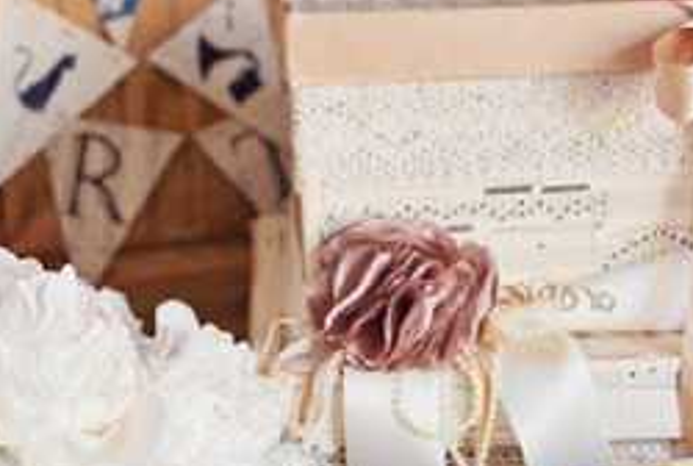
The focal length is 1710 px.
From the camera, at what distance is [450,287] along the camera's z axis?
81 centimetres

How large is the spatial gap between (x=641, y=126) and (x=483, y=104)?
8 centimetres

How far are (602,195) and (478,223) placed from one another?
2.6 inches

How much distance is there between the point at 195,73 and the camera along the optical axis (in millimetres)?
1247

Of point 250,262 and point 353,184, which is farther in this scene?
point 250,262

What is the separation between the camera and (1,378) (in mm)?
670

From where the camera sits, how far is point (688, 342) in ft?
2.85

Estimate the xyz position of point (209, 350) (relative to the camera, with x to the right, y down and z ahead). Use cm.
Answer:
(-6, 5, 74)

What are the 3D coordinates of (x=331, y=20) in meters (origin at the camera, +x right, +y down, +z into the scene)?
(-0.01, -0.10, 0.84)

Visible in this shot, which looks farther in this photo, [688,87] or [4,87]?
[4,87]

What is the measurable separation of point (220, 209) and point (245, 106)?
8 cm

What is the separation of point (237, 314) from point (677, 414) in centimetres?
42

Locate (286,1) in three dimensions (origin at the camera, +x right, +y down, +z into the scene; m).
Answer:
(-0.03, -0.12, 0.92)

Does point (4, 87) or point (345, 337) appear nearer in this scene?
point (345, 337)

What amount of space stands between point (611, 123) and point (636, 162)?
0.08 feet

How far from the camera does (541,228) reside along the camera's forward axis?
0.88 meters

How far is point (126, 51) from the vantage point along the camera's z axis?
124 cm

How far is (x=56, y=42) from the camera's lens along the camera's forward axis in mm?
1216

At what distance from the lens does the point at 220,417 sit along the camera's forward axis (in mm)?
721

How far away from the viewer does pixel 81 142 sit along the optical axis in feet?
4.03

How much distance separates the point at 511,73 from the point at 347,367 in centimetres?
17
